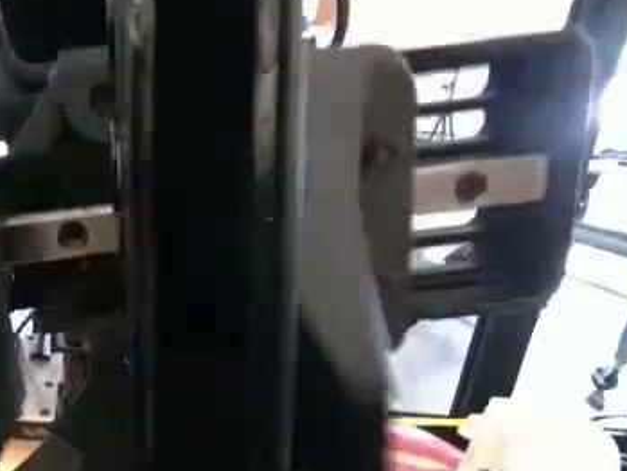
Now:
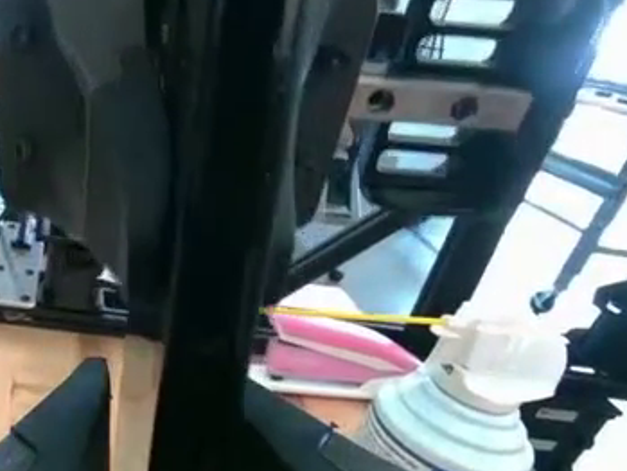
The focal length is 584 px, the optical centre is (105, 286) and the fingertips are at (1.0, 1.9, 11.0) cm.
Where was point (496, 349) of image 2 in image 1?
[532, 450]
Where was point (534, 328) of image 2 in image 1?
[575, 424]
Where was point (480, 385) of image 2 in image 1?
out of view
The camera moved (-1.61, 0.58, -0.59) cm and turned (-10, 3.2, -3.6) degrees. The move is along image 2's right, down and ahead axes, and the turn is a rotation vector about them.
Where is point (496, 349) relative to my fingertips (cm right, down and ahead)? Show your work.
In image 1: (532, 450)
Lens distortion: small
Without the rotation = (532, 450) rotated by (10, -3.2, 3.6) degrees = (463, 364)
Parallax in x = 463 − 496 = -33 px
Pixels from centre = 463 − 105 = 358 px
Depth = (focal length × move right − pixels from centre × move ahead) ÷ parallax = (584 × (-1.61) − 358 × (-0.59)) ÷ (-33) = (-940.24 − (-211.22)) ÷ (-33) = -729.02 ÷ (-33) = 22.1 cm
Right of the camera ≈ 15.0 cm
Down from the camera ≈ 2.4 cm
Offset = (right, down, depth) − fingertips = (15.0, 2.4, 22.1) − (1.0, 1.9, 11.0) = (14.0, 0.5, 11.1) cm
Would the fingertips close on that exact spot? no
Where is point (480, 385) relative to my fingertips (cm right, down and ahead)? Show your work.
In image 1: out of view, so can't triangulate
Estimated depth ≈ 23.3 cm
Right of the camera ≈ 15.2 cm
Down from the camera ≈ 4.0 cm
Offset = (right, down, depth) − fingertips = (15.2, 4.0, 23.3) − (1.0, 1.9, 11.0) = (14.2, 2.1, 12.3) cm
Would the fingertips close on that exact spot? no
